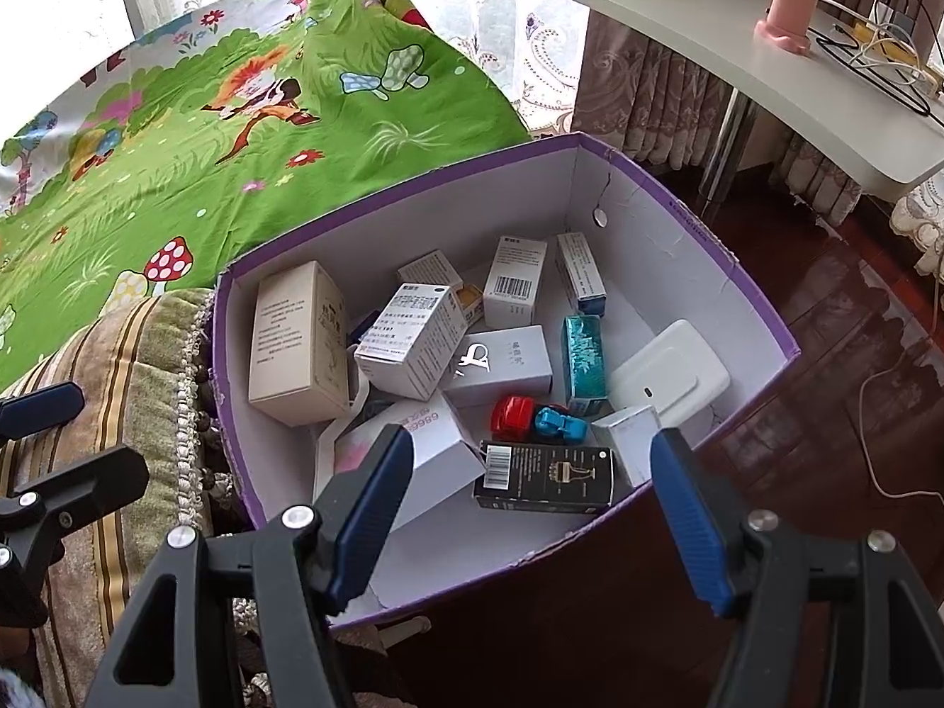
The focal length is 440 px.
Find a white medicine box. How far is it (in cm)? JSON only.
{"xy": [412, 344], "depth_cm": 24.7}
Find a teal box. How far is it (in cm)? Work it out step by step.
Position in the image: (584, 354)
Edge pixels: (578, 314), (588, 413)
Apparent size = √((588 - 578)² + (413 - 314)²) = 100 px
Physical size ≈ 7.5 cm
Distance from the camera = focal length × physical size / apparent size = 440 × 7.5 / 100 = 33.0 cm
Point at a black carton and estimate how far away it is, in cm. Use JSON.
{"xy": [547, 477], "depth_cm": 25.1}
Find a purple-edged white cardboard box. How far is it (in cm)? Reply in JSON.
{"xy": [733, 273], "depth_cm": 25.8}
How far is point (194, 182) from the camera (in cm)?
31.4
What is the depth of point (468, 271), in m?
0.384
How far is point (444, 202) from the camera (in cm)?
31.7
